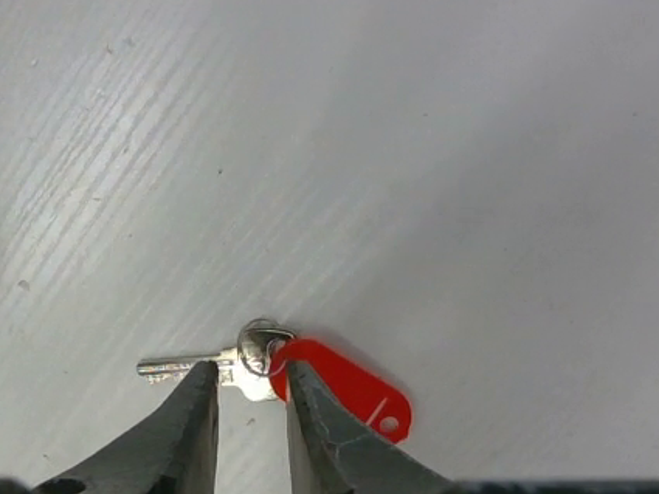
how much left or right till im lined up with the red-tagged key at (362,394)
3 centimeters to the right
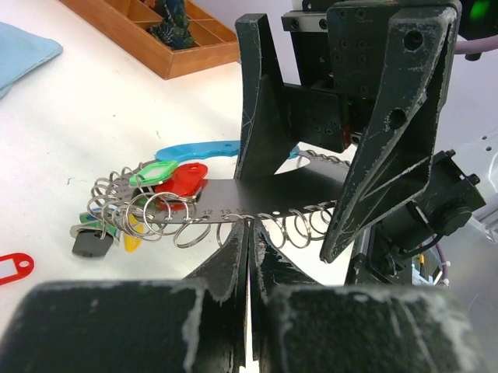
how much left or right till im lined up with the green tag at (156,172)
5 centimeters to the left
